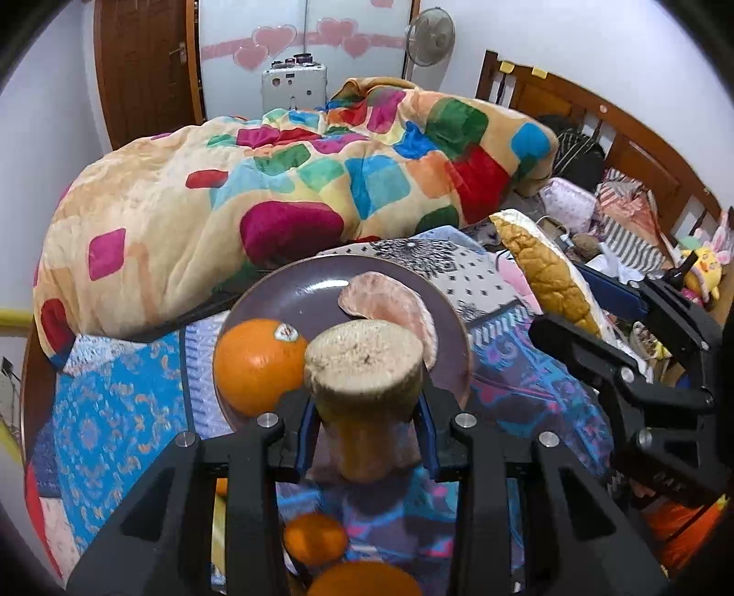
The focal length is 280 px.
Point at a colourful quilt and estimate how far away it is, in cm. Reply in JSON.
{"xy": [285, 184], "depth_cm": 44.0}
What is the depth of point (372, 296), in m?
0.231
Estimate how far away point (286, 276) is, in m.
0.249
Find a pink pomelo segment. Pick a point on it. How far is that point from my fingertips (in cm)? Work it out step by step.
Where the fingertips would meet: pixel (367, 369), depth ~ 13.1 cm
Pink pomelo segment: pixel (395, 303), depth ~ 22.2 cm
Ahead = object depth - fingertip depth = 22.2 - 13.1 = 9.1 cm
Right of the fingertips ~ 2.2 cm
Down from the fingertips ~ -2.9 cm
Total distance = sqrt(ahead**2 + right**2 + down**2) = sqrt(9.1**2 + 2.2**2 + (-2.9)**2) = 9.8 cm
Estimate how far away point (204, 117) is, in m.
1.318
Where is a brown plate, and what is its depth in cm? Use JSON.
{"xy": [303, 289], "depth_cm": 24.9}
